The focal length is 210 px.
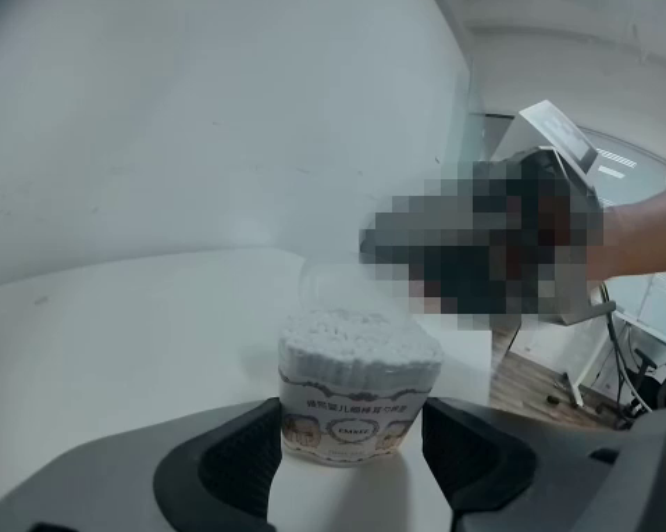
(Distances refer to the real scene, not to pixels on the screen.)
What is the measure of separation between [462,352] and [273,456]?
24.5 centimetres

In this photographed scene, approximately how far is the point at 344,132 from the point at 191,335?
778 millimetres

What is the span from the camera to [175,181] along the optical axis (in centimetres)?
41.5

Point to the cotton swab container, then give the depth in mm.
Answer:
[356,385], 64 mm

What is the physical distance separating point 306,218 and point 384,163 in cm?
48.9

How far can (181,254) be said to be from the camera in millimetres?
436

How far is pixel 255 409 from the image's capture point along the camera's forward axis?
0.221ft

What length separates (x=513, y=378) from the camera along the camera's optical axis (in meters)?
1.217

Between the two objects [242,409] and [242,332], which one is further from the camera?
[242,332]

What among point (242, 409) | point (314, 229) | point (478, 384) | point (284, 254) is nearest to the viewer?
point (242, 409)

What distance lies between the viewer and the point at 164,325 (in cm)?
18.5

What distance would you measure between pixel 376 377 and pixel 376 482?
82 mm

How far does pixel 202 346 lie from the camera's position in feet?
0.552

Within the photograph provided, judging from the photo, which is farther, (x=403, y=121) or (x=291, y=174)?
(x=403, y=121)

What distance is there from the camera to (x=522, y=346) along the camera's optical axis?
1.503 metres

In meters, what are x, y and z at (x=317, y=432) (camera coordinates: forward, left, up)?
(0.073, 0.008, -0.071)

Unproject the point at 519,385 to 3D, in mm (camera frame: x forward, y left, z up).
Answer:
(1139, -1505, -929)

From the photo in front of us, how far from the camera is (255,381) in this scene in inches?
5.62
